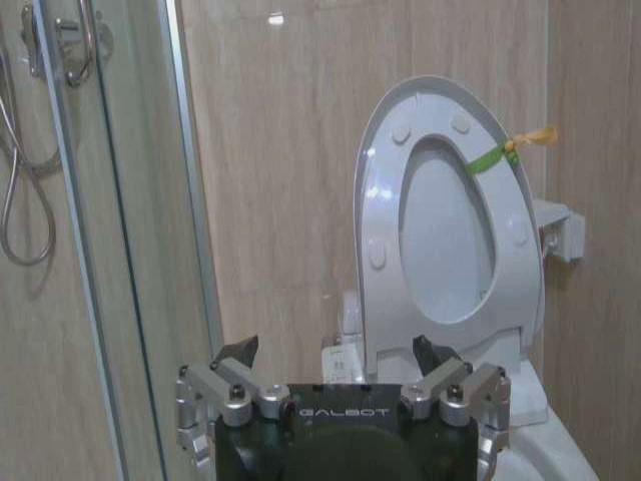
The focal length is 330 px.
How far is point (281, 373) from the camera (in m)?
1.029
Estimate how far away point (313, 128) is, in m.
0.958
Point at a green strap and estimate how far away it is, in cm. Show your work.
Position in the image: (488, 159)
Edge pixels: (469, 163), (517, 154)
Apparent span = sqrt((517 - 469)^2 + (163 - 154)^2) = 49 px
Real span ≈ 9.8 cm
Distance = focal length * real span / apparent span = 330 * 9.8 / 49 = 66.0 cm
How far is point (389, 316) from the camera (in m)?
0.662
